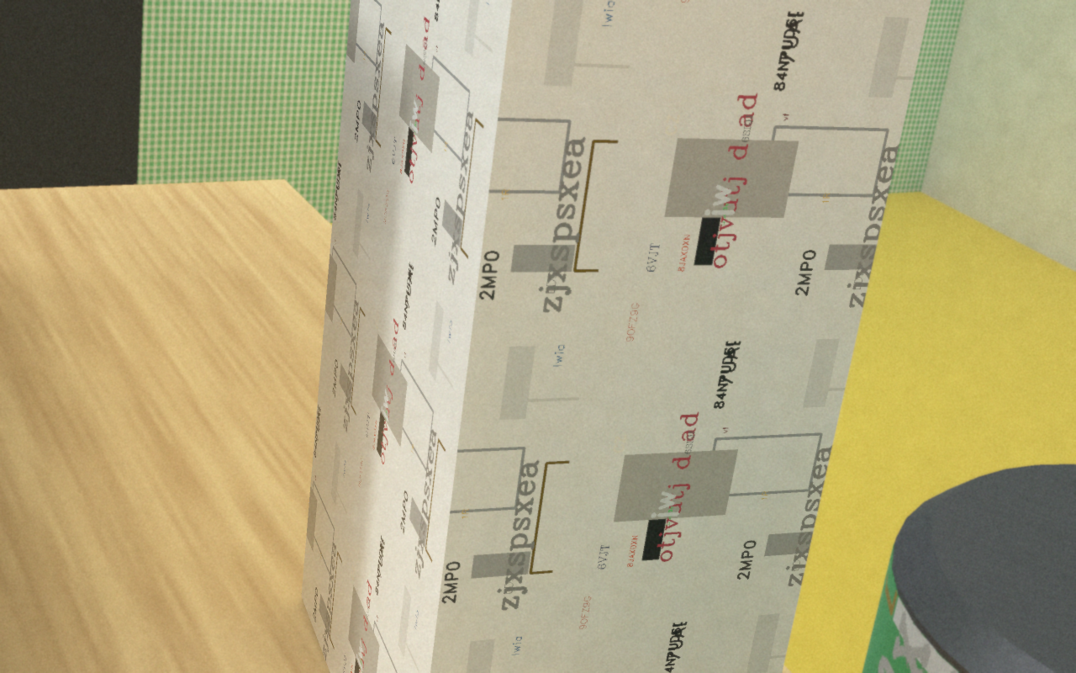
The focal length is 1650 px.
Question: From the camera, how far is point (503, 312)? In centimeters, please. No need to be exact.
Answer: 26 cm

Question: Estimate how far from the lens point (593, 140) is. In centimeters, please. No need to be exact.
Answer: 25 cm

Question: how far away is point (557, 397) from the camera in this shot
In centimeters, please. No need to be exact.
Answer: 27 cm

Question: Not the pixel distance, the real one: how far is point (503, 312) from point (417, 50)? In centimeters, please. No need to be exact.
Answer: 5 cm

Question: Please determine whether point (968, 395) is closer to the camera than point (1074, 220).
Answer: yes

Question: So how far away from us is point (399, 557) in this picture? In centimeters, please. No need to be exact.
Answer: 30 cm

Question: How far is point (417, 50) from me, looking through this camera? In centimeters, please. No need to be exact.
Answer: 28 cm

